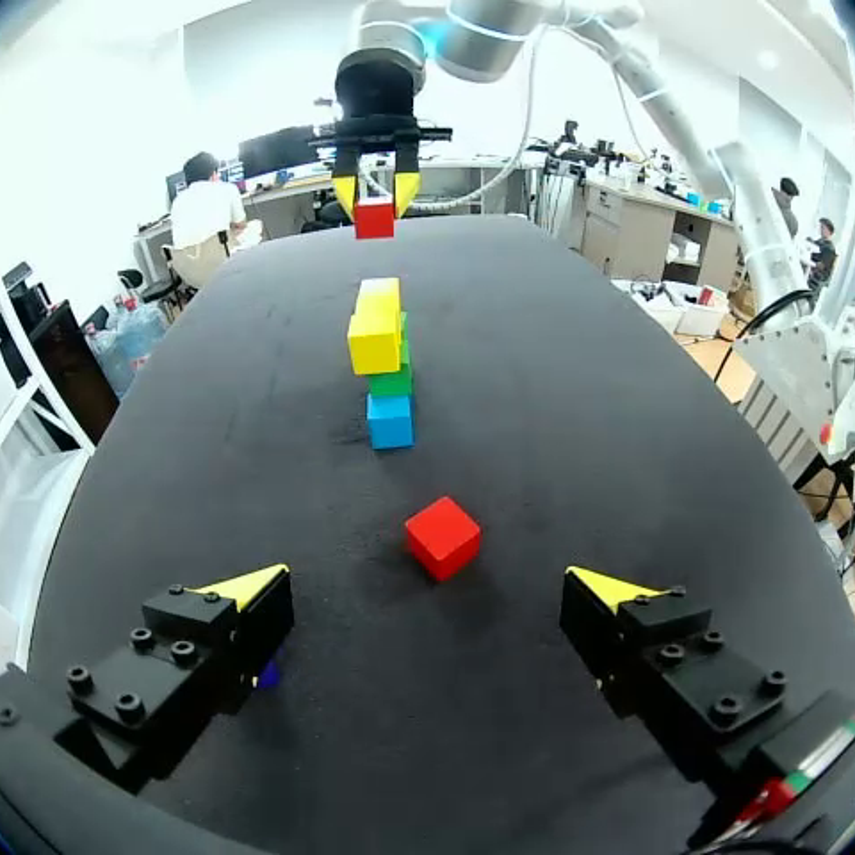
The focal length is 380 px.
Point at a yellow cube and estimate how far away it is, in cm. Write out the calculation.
Position in the image: (374, 330)
Edge pixels: (348, 344), (398, 342)
Size in pixels = sqrt((398 - 348)^2 + (344 - 342)^2) = 50 px
Physical size ≈ 3.1 cm
Depth = focal length * physical size / size in pixels = 380 * 3.1 / 50 = 23.6 cm
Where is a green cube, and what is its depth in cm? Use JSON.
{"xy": [394, 383], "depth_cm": 26.4}
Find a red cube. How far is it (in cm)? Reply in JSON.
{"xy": [440, 533], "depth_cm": 19.5}
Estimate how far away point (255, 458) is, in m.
0.274
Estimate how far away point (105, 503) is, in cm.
24.1
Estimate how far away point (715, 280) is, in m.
1.770
